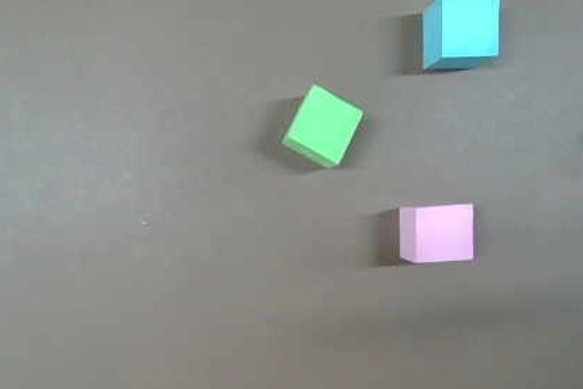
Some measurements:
After turning the image 90 degrees counterclockwise, is the pink block located at (435,233) below or above the green block located at (326,120)?
Above
Taking horizontal pixel position as a number rising toward the right, does the green block located at (326,120) score lower than the pink block located at (435,233)?
Yes
